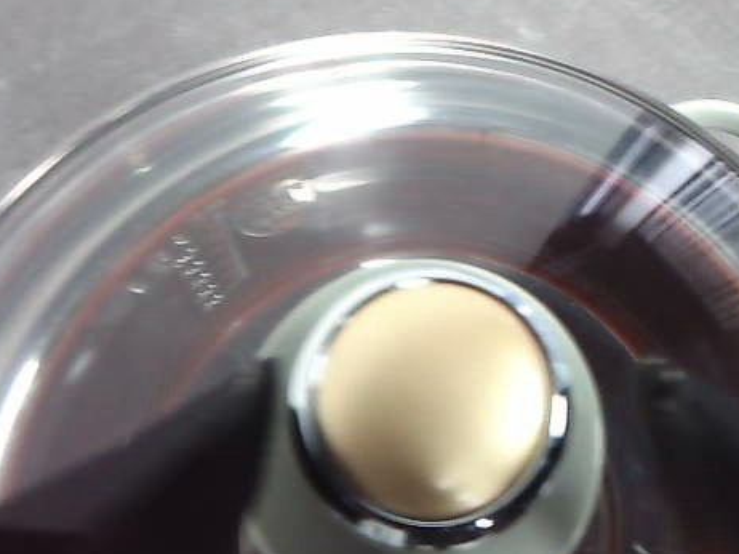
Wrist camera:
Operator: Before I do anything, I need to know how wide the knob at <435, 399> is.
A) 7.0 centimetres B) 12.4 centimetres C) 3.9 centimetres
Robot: C) 3.9 centimetres
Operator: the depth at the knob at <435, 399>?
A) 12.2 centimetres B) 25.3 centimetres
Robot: A) 12.2 centimetres
